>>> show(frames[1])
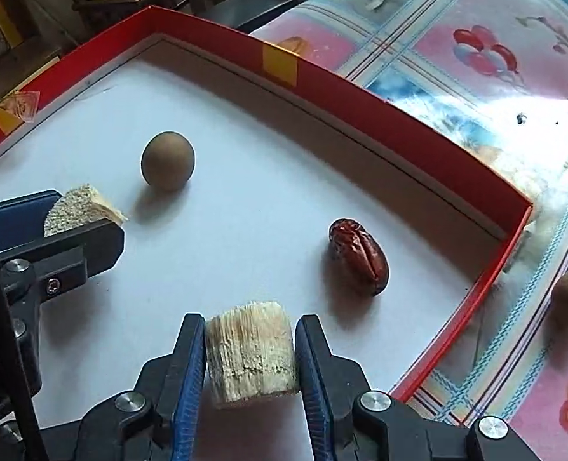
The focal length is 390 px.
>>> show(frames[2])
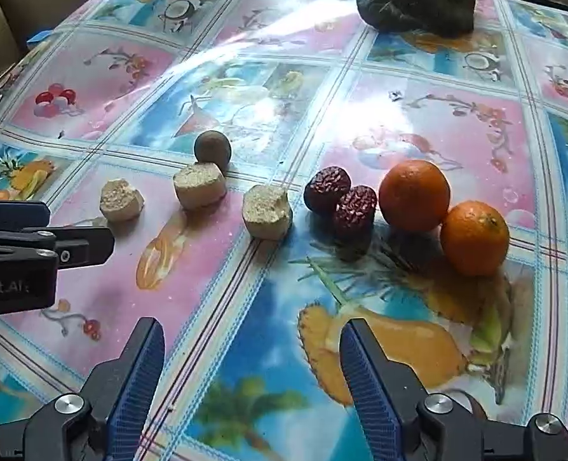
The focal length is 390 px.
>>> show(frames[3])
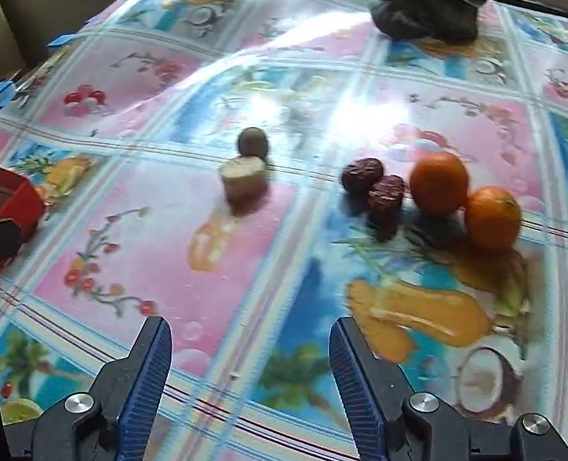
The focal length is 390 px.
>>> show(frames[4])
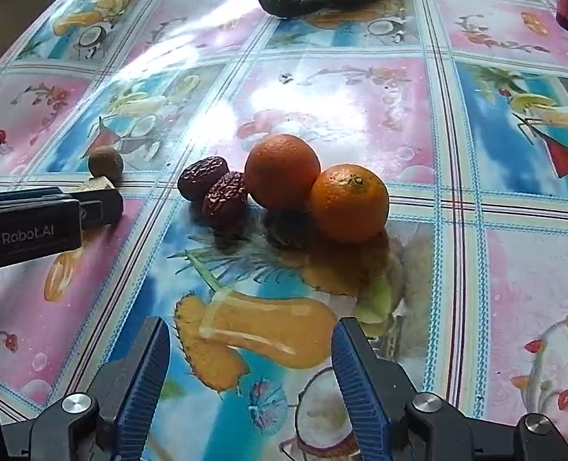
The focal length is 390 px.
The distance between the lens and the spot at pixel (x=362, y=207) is fifteen centimetres.
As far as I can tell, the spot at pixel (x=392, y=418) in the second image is eight centimetres from the camera.
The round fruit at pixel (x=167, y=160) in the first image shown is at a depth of sixteen centimetres.
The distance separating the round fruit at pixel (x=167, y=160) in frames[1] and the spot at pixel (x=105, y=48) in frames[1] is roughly fourteen centimetres.
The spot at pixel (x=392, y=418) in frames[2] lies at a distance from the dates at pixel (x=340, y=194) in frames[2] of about thirteen centimetres.
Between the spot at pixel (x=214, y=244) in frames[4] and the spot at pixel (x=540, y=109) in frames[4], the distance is twenty-one centimetres.
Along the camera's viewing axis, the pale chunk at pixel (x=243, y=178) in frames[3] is twenty-two centimetres out.
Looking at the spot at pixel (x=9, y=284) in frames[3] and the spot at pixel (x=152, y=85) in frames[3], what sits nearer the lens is the spot at pixel (x=9, y=284) in frames[3].
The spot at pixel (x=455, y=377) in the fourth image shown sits thirteen centimetres from the camera.
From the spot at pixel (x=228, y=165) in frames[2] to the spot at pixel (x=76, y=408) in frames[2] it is eighteen centimetres.
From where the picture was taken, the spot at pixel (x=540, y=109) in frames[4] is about twenty centimetres away.
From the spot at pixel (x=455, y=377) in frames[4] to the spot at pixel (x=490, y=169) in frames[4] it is eleven centimetres.
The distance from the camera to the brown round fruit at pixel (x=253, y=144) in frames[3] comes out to twenty-four centimetres.
